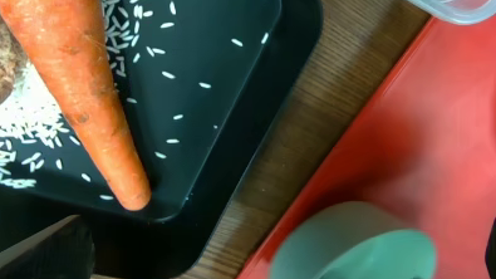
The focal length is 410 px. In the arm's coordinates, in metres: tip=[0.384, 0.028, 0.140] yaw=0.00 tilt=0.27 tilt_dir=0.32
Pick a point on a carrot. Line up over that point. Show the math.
Carrot: pixel (65, 54)
Going straight down, the gripper lands at: (223, 59)
Gap right in the picture ≈ -0.070 m
Gap up in the picture ≈ 0.017 m
Picture right, in the arm's axes = (cos(yaw), sin(yaw)) = (cos(0.00), sin(0.00)) = (1.000, 0.000)
Picture up, in the arm's axes = (-sin(yaw), cos(yaw)) = (0.000, 1.000)
Move = gap right × picture right + gap up × picture up = -0.070 × (1.000, 0.000) + 0.017 × (0.000, 1.000) = (-0.070, 0.017) m
Goal = tip + move = (0.384, 0.028) + (-0.070, 0.017) = (0.314, 0.045) m
Distance to move = √((-0.070)² + 0.017²) = 0.072 m
Already lined up (within 0.02 m)? 0.072 ≥ 0.02, so no
